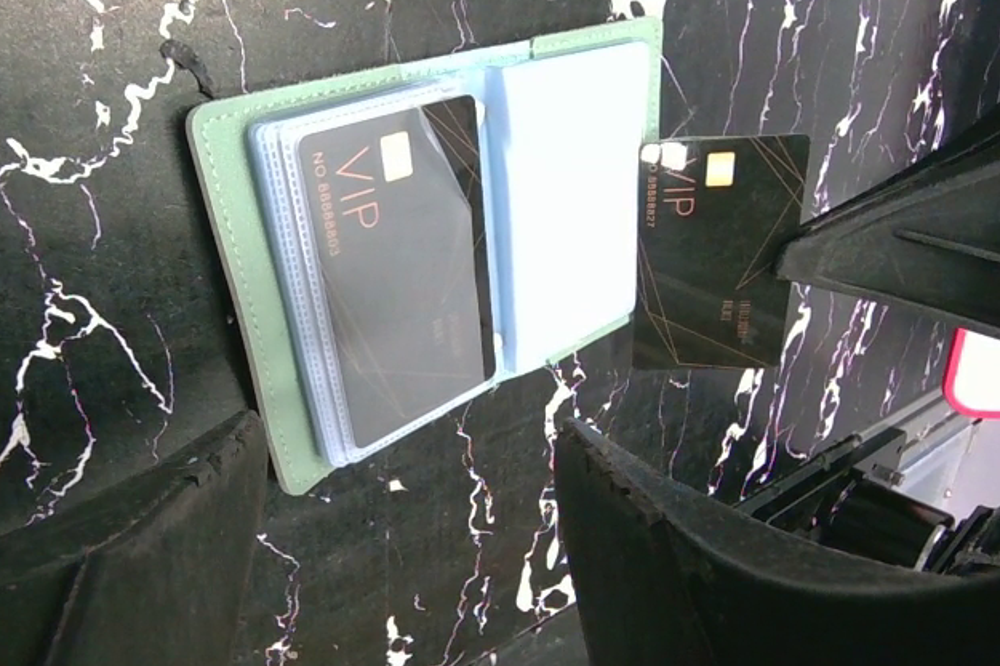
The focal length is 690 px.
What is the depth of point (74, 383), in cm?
15.4
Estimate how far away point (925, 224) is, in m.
0.220
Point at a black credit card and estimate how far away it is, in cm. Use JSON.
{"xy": [389, 165], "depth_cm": 17.0}
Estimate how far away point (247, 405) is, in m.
0.181
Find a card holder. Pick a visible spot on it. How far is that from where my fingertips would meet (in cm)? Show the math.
Where the fingertips would meet: at (406, 427), depth ~ 14.9 cm
Card holder: at (556, 90), depth ~ 19.6 cm
Forward = object depth - fingertip depth = 19.6 - 14.9 = 4.7 cm
Right of the fingertips ~ 4.2 cm
Down from the fingertips ~ -9.0 cm
Total distance = sqrt(forward**2 + right**2 + down**2) = sqrt(4.7**2 + 4.2**2 + (-9.0)**2) = 11.0 cm
